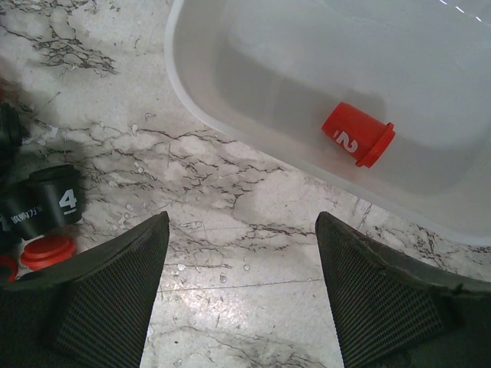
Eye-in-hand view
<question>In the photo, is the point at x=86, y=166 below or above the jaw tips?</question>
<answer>above</answer>
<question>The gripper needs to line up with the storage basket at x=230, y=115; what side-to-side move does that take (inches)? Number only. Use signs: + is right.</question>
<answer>-0.3</answer>
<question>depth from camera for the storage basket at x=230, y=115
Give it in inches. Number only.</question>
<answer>9.2</answer>
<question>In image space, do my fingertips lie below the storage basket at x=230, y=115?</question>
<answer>yes</answer>
